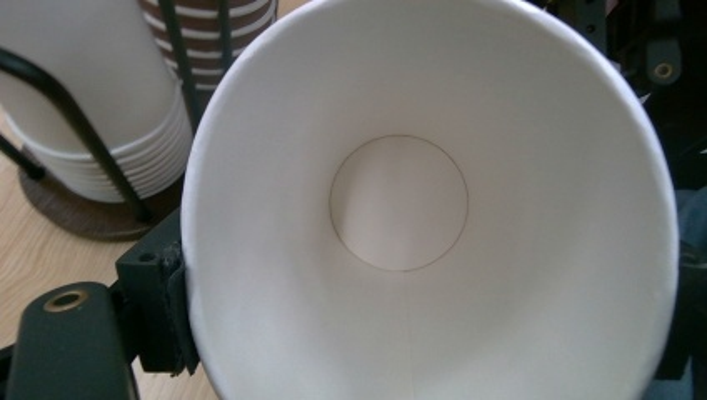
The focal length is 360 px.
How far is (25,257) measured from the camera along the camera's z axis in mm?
189

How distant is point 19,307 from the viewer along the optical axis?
0.584 feet

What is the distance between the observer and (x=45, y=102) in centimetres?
13.7

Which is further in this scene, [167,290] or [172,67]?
[172,67]

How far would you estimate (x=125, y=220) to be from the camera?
197 mm

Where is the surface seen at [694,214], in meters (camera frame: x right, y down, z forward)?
(0.219, 0.010, 0.229)

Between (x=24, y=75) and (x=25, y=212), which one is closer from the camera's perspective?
(x=24, y=75)

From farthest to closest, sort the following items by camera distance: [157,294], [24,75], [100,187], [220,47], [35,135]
[220,47] > [100,187] > [35,135] > [24,75] > [157,294]

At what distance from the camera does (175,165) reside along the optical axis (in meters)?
0.20

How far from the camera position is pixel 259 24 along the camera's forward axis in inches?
8.68

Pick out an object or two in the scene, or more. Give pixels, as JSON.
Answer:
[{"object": "outer wall", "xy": [434, 207]}]

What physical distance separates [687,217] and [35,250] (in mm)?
386

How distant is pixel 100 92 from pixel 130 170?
4.7cm

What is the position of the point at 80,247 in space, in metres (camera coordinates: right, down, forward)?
(-0.148, 0.026, 0.196)

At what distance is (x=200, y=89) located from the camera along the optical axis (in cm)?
24.0

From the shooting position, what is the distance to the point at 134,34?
146 mm

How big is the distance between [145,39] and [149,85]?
2.0 centimetres

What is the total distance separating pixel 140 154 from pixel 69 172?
3.6 centimetres
